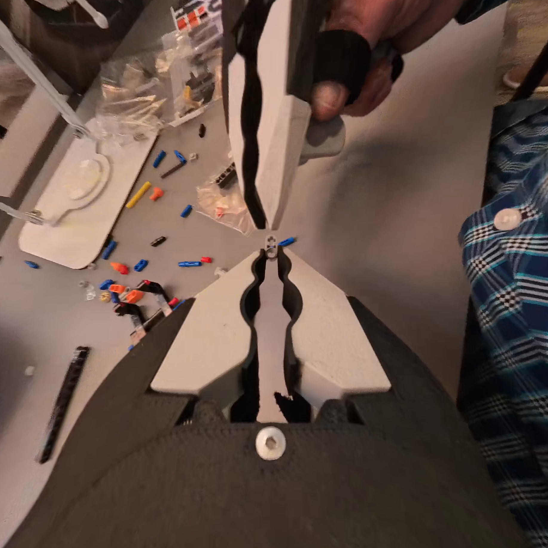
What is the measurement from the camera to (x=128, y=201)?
0.298m

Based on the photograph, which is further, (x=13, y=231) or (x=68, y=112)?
(x=13, y=231)

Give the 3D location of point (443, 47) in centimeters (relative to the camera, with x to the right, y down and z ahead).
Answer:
(15.6, -20.9, 22.5)

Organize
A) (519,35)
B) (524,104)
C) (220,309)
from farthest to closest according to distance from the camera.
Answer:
(519,35)
(524,104)
(220,309)

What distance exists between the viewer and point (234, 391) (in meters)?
0.070

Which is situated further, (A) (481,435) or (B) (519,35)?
(B) (519,35)

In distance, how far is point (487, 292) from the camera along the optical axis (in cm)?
11.9

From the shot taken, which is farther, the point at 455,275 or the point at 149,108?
the point at 149,108

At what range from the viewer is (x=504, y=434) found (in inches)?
5.72

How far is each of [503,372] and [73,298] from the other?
378mm

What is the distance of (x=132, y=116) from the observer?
1.115ft

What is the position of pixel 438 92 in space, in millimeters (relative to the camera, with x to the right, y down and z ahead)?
(144, -159, 214)

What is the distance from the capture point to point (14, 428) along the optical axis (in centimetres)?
24.3

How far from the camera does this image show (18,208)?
0.370 m

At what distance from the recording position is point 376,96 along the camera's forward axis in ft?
0.543

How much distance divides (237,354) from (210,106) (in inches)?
12.49

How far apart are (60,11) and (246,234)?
1.566ft

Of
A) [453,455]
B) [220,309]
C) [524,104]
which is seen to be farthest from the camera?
[524,104]

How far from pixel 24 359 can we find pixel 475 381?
0.432 meters

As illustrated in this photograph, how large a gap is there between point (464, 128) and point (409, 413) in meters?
0.239

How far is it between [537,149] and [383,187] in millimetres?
128

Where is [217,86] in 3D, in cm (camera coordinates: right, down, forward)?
(-6.7, -22.1, 28.7)

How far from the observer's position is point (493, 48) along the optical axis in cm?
21.0
